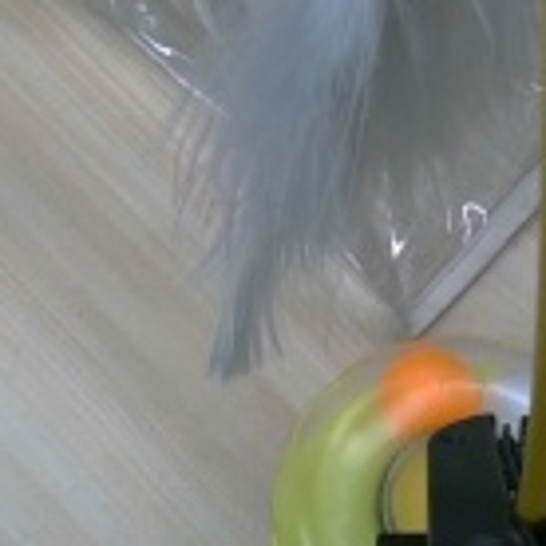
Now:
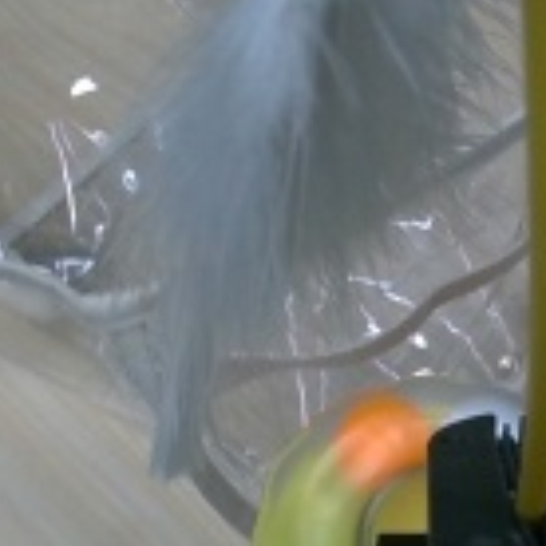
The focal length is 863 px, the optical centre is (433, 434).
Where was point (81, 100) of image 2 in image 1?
out of view
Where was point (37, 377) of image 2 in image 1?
[26, 37]
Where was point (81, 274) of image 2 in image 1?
out of view
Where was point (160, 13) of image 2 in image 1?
out of view
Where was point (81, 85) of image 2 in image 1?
out of view
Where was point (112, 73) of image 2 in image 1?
out of view
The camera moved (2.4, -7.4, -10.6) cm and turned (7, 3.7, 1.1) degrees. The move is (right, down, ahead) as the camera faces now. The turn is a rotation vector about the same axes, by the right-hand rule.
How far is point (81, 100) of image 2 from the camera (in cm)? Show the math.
Same point in image 1: out of view, so can't triangulate
Depth ≈ 45.2 cm
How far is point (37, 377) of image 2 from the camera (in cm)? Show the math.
Same point in image 1: (26, 37)
Lens distortion: small
Corrected for the turn = (26, 37) rotated by (-7, -3.7, -1.1) degrees = (-30, 156)
Disparity in y = 156 - 377 = -221 px
Pixels from centre = 156 - 434 = -278 px
Depth = (focal length × move down - pixels from centre × move ahead) / disparity = (863 × (-7.4) - (-278) × (-10.6)) / (-221) = (-6386.2 - 2946.8) / (-221) = -9333 / (-221) = 42.2 cm
